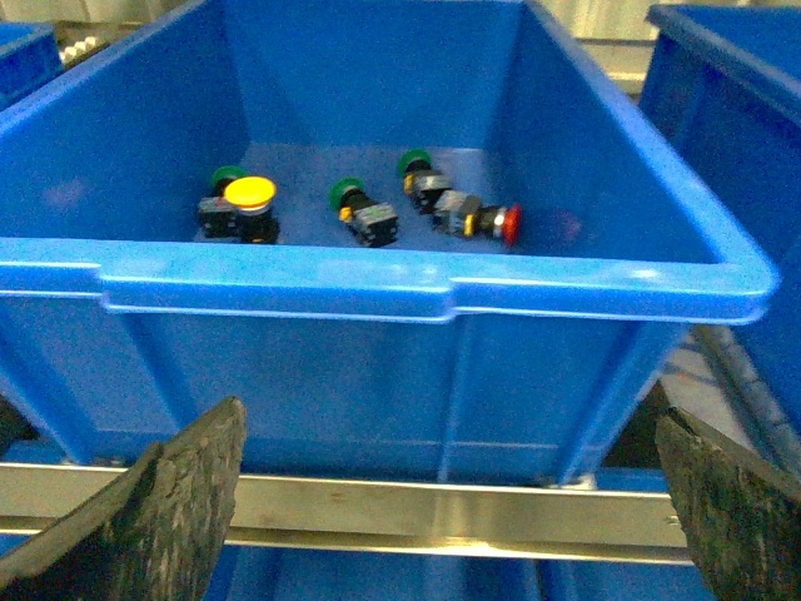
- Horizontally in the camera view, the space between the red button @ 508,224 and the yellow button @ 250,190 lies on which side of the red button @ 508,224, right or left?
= left
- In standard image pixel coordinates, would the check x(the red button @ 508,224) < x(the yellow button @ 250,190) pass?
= no
